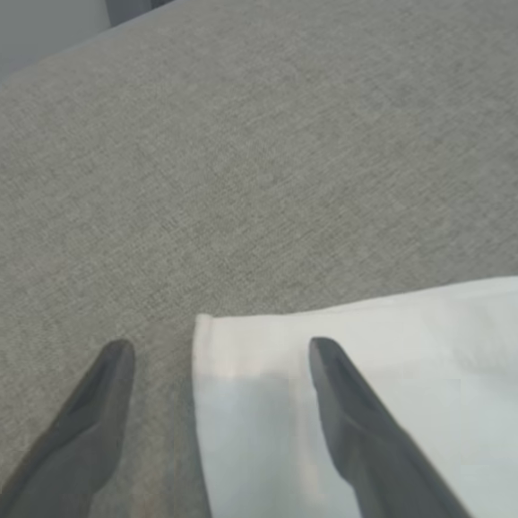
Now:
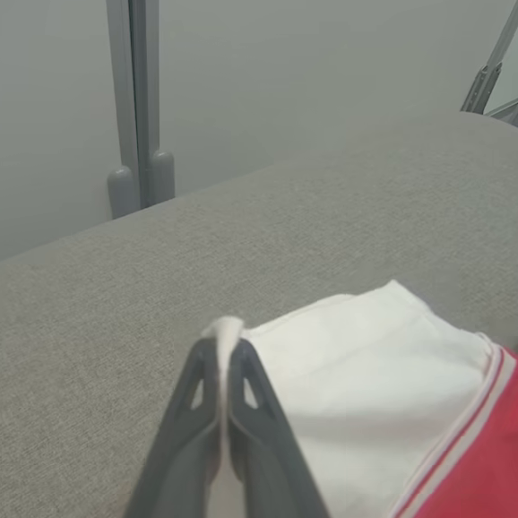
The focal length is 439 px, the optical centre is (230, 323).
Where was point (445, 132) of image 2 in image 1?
out of view
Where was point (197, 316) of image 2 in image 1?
[271, 263]
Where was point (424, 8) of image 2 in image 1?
out of view
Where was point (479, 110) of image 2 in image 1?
out of view
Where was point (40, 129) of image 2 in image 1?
out of view
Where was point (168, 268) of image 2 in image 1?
[206, 144]
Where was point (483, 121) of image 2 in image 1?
out of view
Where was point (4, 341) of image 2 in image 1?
out of view
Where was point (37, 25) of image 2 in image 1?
out of view
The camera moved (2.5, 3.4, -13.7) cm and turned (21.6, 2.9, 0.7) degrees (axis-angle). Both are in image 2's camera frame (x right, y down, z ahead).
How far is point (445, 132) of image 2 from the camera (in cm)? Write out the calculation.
Same point in image 1: out of view, so can't triangulate
Depth by eye ≈ 48.8 cm
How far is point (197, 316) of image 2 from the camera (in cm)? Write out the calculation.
Same point in image 1: (271, 263)
Lens distortion: small
With the camera's turn undone = (271, 263) rotated by (-21.6, -2.9, -0.7) degrees = (249, 431)
Disparity in y = 431 − 316 = 115 px
Pixels from centre = 431 − 323 = 108 px
Depth = (focal length × move down − pixels from centre × move ahead) ÷ disparity = (439 × 3.4 − 108 × (-13.7)) ÷ 115 = (1492.6 − (-1479.6)) ÷ 115 = 2972.2 ÷ 115 = 25.8 cm
